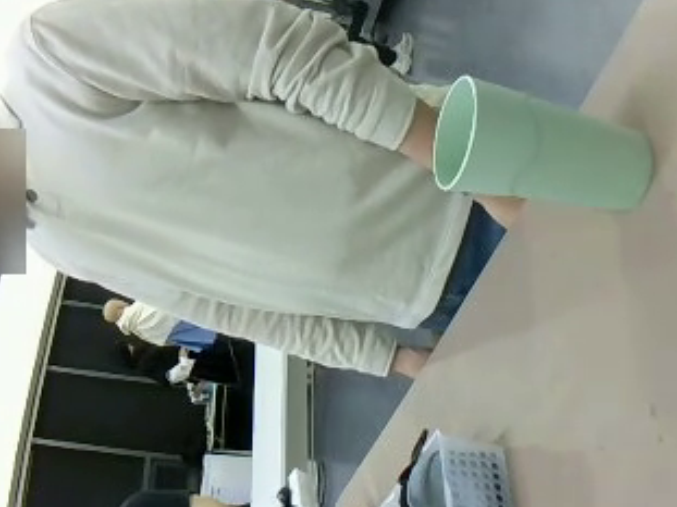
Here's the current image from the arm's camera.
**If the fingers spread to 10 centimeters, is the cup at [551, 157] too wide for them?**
No.

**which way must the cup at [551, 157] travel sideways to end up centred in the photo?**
left

